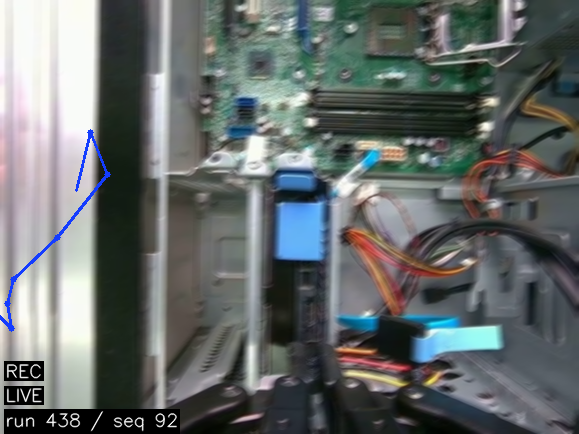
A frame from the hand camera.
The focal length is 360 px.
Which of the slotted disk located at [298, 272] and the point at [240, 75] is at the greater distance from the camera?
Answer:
The point at [240, 75]
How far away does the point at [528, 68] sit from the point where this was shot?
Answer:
~30.7 centimeters
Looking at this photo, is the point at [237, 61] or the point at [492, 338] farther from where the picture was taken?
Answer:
The point at [237, 61]
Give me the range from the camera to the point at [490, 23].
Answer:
~30.2 centimeters
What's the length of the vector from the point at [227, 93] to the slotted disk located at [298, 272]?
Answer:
~19.6 centimeters
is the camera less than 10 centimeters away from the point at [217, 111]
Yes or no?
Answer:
No
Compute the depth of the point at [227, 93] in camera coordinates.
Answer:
~30.2 centimeters
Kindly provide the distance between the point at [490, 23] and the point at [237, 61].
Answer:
~21.9 centimeters
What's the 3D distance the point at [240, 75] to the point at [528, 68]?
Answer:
~25.0 centimeters
